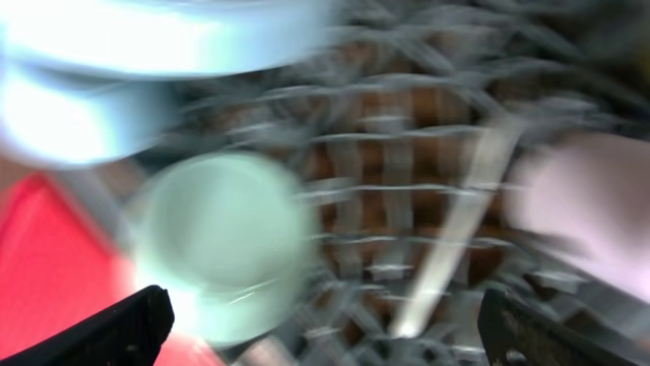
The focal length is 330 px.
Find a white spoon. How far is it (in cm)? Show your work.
Position in the image: (458, 224)
Opposite edges: (408, 337), (508, 114)
Size in the image = sqrt((508 - 408)**2 + (337 - 114)**2) = 244 px
Real size ~ 17.0 cm
Distance from the camera = focal length * real size / size in the image = 330 * 17.0 / 244 = 23.0 cm
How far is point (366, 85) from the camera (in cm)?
23.9
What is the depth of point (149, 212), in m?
0.18
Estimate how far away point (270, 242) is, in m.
0.19
